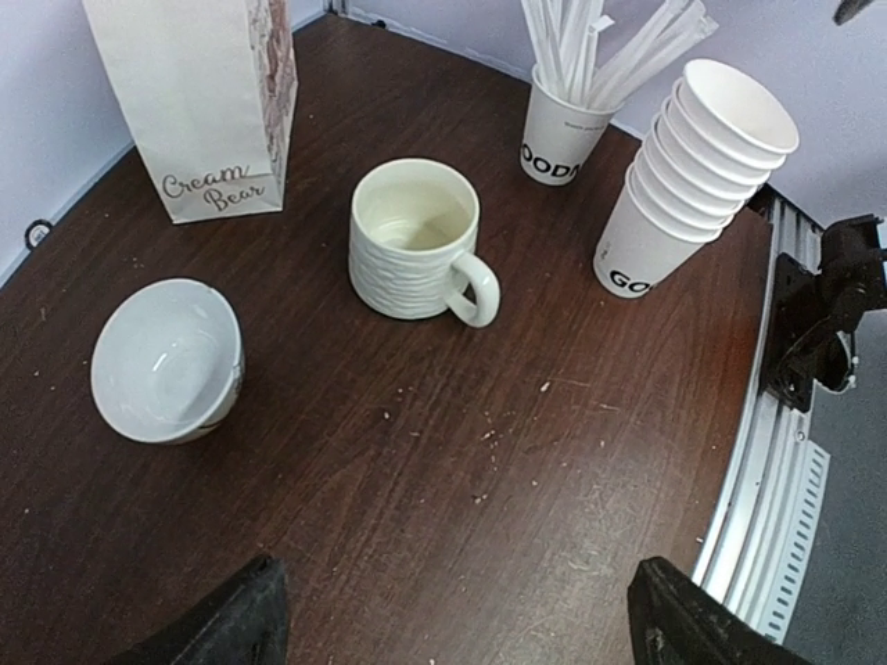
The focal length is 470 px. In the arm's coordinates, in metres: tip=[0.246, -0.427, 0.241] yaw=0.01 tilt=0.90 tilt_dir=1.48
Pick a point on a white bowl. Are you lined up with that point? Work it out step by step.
White bowl: pixel (168, 356)
Spot straight below the gripper: (418, 571)
Offset right in the picture ≈ -0.200 m
Offset up in the picture ≈ 0.136 m
Picture right, in the arm's axes = (cos(yaw), sin(yaw)) = (cos(0.01), sin(0.01)) = (1.000, 0.010)
Picture up, in the arm's axes = (-sin(yaw), cos(yaw)) = (-0.010, 1.000)
Move = offset right × picture right + offset up × picture up = -0.200 × (1.000, 0.010) + 0.136 × (-0.010, 1.000) = (-0.201, 0.134) m
Goal = tip + move = (0.246, -0.427) + (-0.201, 0.134) = (0.045, -0.293) m
Distance to move = √((-0.201)² + 0.134²) = 0.242 m
Lined up (within 0.02 m)? 0.242 ≥ 0.02, so no
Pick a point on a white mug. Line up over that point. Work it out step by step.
White mug: pixel (413, 263)
Spot straight below the gripper: (418, 571)
Offset right in the picture ≈ -0.014 m
Offset up in the picture ≈ 0.190 m
Picture right, in the arm's axes = (cos(yaw), sin(yaw)) = (cos(0.01), sin(0.01)) = (1.000, 0.010)
Picture up, in the arm's axes = (-sin(yaw), cos(yaw)) = (-0.010, 1.000)
Move = offset right × picture right + offset up × picture up = -0.014 × (1.000, 0.010) + 0.190 × (-0.010, 1.000) = (-0.016, 0.190) m
Goal = tip + move = (0.246, -0.427) + (-0.016, 0.190) = (0.230, -0.237) m
Distance to move = √((-0.016)² + 0.190²) = 0.191 m
Lined up before the move (within 0.02 m)? 0.191 ≥ 0.02, so no
